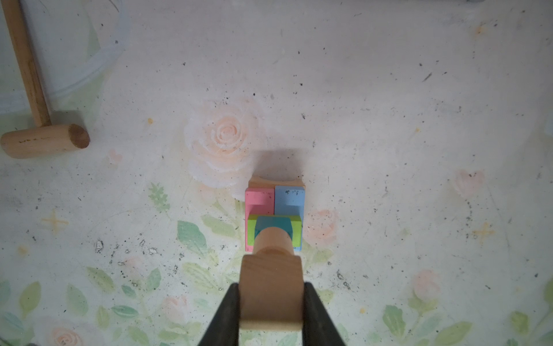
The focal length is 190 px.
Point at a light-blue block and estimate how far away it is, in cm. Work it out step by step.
Location: (289, 199)
Endpoints: (274, 209), (303, 211)
Apparent span = sqrt((303 - 274)^2 + (211 - 209)^2) = 29 px
Physical span ≈ 2.8 cm
Depth = focal length * physical span / apparent span = 190 * 2.8 / 29 = 18.3 cm
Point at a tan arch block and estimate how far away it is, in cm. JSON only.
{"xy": [271, 184], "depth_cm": 19.7}
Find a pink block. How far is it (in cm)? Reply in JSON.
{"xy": [259, 199], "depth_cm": 18.7}
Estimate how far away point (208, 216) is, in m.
0.239
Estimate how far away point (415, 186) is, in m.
0.227
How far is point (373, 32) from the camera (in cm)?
19.7
